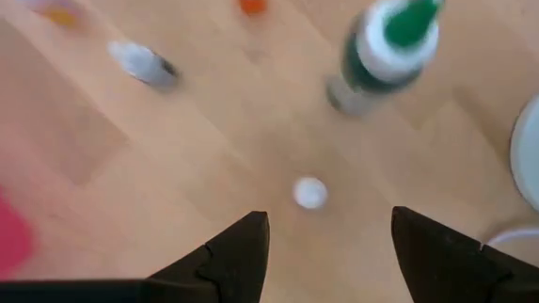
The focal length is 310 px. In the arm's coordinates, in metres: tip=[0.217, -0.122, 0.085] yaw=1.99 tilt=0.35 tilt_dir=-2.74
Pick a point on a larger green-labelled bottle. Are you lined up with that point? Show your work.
Larger green-labelled bottle: pixel (389, 50)
Where the gripper would land: (315, 191)
Error right in the picture ~ 0.020 m
Error up in the picture ~ 0.058 m
Picture right, in the arm's axes = (cos(yaw), sin(yaw)) = (cos(1.99), sin(1.99)) = (-0.407, 0.913)
Picture up, in the arm's axes = (-sin(yaw), cos(yaw)) = (-0.913, -0.407)
Move = error right * picture right + error up * picture up = 0.020 * (-0.407, 0.913) + 0.058 * (-0.913, -0.407) = (-0.061, -0.005) m
Goal = tip + move = (0.217, -0.122) + (-0.061, -0.005) = (0.156, -0.127) m
Distance to move = sqrt((-0.061)**2 + (-0.005)**2) = 0.061 m
Lined up (within 0.02 m)? 0.061 >= 0.02, so no
